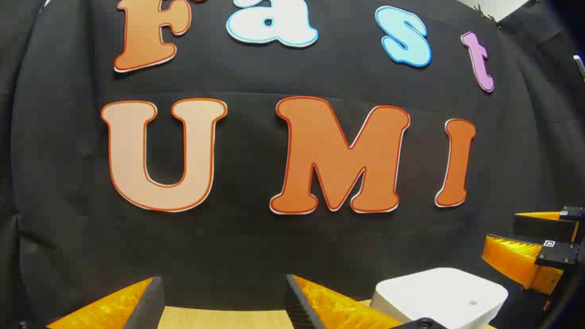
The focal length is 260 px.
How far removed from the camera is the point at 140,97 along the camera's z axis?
51.5 cm

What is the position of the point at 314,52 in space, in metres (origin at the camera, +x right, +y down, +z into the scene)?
(0.072, -0.319, 0.597)

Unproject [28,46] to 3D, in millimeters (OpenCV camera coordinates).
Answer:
(-717, -422, 352)

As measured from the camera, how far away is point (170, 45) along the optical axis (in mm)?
535

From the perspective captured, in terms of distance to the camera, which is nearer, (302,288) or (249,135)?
(302,288)

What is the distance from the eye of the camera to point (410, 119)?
0.628 meters

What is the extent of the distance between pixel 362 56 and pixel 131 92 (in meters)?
0.615

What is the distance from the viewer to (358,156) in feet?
1.982

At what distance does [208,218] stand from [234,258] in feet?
0.430

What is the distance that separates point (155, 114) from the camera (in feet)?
1.708

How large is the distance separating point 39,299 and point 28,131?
55.8 cm

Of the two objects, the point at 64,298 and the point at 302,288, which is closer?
the point at 302,288

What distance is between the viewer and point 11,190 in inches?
13.43

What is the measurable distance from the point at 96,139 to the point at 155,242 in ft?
1.096

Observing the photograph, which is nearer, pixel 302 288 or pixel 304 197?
pixel 302 288

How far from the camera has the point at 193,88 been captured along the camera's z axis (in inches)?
21.66

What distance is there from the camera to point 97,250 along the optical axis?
477 mm

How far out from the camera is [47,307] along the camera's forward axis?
35.0 cm

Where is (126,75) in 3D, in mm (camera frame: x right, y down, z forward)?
(-400, -267, 505)

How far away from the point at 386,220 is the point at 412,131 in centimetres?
27.1

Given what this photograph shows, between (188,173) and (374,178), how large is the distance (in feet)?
1.470
